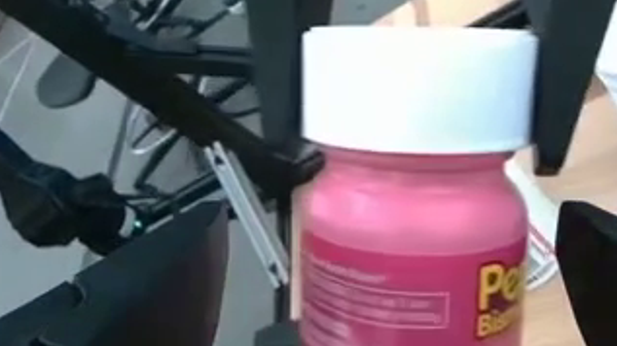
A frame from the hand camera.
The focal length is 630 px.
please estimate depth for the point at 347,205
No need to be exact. About 94 mm.
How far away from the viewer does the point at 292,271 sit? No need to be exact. About 626 mm.
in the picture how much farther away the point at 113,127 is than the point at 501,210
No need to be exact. About 2895 mm.
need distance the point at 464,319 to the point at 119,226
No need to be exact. About 731 mm.
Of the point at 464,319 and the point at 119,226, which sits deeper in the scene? The point at 119,226.
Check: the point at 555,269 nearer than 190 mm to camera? Nope.
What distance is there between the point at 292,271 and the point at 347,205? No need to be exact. About 539 mm.
